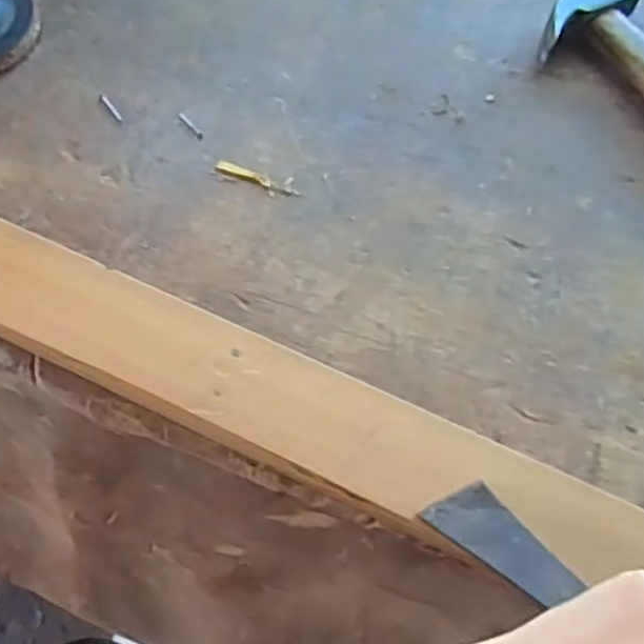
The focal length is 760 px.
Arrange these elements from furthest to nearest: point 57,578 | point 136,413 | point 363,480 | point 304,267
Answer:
point 57,578, point 304,267, point 136,413, point 363,480

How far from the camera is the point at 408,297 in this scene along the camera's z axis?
1.452ft

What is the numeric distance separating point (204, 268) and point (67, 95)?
0.156 meters

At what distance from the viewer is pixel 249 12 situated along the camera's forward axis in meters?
0.534

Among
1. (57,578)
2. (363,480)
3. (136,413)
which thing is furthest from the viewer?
(57,578)

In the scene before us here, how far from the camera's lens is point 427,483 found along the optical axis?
1.201 ft

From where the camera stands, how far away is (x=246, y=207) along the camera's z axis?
46.6 centimetres

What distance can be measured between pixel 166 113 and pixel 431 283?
7.94 inches

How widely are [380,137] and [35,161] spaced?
0.702 ft

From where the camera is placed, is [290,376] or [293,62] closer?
[290,376]

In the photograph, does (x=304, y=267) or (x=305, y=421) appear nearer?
(x=305, y=421)

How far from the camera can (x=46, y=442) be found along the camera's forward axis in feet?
1.368

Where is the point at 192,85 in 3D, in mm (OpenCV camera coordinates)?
(-85, -151, 504)

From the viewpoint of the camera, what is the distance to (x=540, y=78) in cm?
51.9

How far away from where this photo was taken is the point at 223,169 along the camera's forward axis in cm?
47.6

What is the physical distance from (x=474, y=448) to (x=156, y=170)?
25.6 centimetres

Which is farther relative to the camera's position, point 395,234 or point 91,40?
point 91,40

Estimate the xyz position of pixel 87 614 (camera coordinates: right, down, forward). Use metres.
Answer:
(-0.164, 0.204, 0.507)

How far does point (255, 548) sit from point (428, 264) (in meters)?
0.192

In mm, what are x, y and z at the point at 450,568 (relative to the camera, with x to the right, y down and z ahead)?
(66, 127, 386)

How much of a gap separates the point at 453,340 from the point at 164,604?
0.250m

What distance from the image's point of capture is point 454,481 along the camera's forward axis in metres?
0.365

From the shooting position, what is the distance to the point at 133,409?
407 mm
